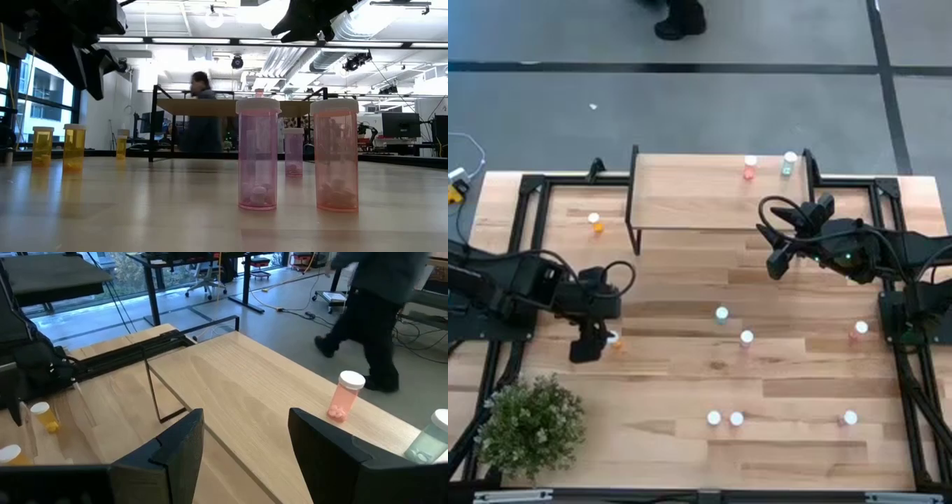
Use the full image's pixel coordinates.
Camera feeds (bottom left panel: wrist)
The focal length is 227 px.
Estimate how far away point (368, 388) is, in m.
1.853
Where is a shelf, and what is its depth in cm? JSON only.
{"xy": [280, 401], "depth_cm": 30.7}
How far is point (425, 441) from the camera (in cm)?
22.3
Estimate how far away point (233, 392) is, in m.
0.322
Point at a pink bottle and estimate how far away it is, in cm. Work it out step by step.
Position in the image: (345, 395)
Edges: (337, 422), (354, 372)
Size in the image = √((354 − 337)² + (422 − 372)²) = 53 px
Actual size ≈ 6.6 cm
Depth = focal length × actual size ÷ size in the image = 227 × 6.6 ÷ 53 = 28.3 cm
